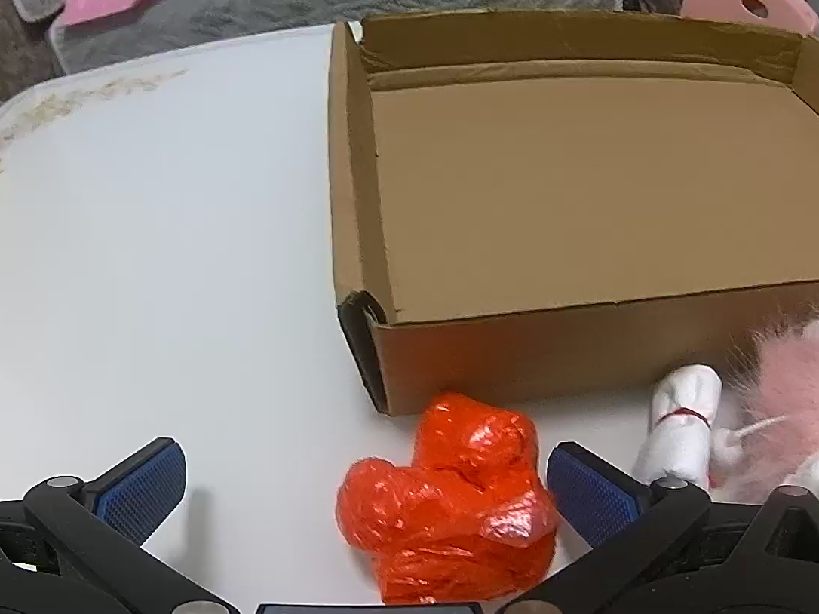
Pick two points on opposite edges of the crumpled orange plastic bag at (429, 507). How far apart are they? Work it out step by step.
Real span ≈ 4.9 cm
Opposite edges: (340, 532), (539, 478)
Apparent span = √((539 − 340)² + (532 − 478)²) = 206 px
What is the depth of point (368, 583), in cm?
14.4
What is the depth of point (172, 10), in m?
0.939
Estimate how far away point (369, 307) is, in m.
0.148
